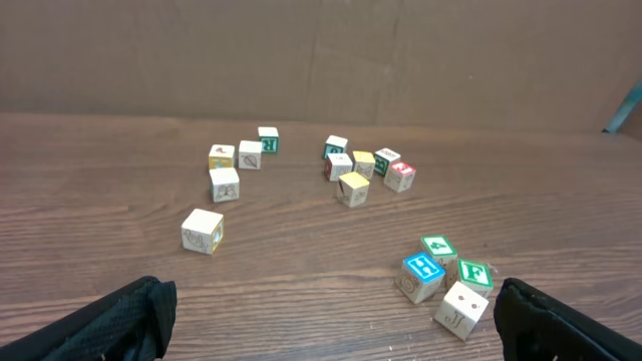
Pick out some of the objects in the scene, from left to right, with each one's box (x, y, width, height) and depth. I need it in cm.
1. white letter block: [182, 209, 42, 46]; 30.5 cm
2. white letter block: [209, 144, 26, 25]; 42.3 cm
3. white letter block: [210, 167, 30, 36]; 38.1 cm
4. white letter block: [238, 140, 25, 29]; 44.6 cm
5. green letter block: [261, 137, 18, 16]; 50.0 cm
6. white letter block: [323, 135, 25, 24]; 49.9 cm
7. white letter block: [324, 153, 28, 29]; 45.1 cm
8. white letter block: [336, 171, 33, 37]; 40.5 cm
9. white letter block: [353, 151, 22, 28]; 46.8 cm
10. white letter block: [374, 148, 27, 28]; 48.8 cm
11. green letter block: [374, 155, 15, 20]; 49.3 cm
12. white letter block: [384, 162, 32, 31]; 45.7 cm
13. white letter block: [395, 253, 50, 51]; 29.6 cm
14. white letter block: [419, 235, 38, 45]; 33.3 cm
15. white letter block: [433, 282, 56, 59]; 27.4 cm
16. white letter block: [446, 259, 48, 39]; 30.6 cm

